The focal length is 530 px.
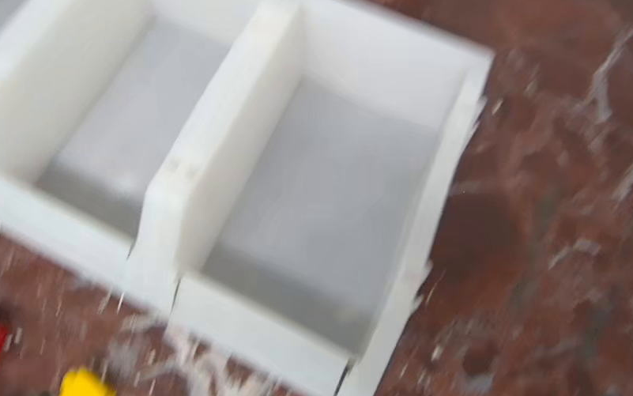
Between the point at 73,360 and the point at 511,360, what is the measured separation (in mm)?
240

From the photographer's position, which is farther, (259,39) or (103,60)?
(103,60)

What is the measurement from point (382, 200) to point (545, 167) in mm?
110

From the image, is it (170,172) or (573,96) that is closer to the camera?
(170,172)

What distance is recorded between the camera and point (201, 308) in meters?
0.28

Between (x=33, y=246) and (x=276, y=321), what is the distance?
0.17m

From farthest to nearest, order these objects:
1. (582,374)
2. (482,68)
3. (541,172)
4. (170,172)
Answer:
1. (541,172)
2. (582,374)
3. (482,68)
4. (170,172)

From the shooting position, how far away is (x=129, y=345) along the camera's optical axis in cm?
31.0

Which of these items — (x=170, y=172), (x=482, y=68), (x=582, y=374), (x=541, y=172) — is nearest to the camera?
(x=170, y=172)

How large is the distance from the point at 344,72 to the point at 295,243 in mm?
105

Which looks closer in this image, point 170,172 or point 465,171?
point 170,172

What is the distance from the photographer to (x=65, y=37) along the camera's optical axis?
304mm

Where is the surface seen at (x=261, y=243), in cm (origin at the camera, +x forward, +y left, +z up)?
(32.4, 3.3, -2.3)

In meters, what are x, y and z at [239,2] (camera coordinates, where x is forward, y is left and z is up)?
(0.324, 0.049, 0.116)

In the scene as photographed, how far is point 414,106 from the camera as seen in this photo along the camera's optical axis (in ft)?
1.10

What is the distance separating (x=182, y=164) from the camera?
0.26 m

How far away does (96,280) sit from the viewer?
322 millimetres

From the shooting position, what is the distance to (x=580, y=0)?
395mm

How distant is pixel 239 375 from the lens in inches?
11.99

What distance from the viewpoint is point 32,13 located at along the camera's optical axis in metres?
0.29

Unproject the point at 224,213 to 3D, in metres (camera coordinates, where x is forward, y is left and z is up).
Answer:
(0.315, 0.054, -0.007)

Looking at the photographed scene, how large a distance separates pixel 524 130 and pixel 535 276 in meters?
0.09

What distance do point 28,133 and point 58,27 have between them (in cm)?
6.1
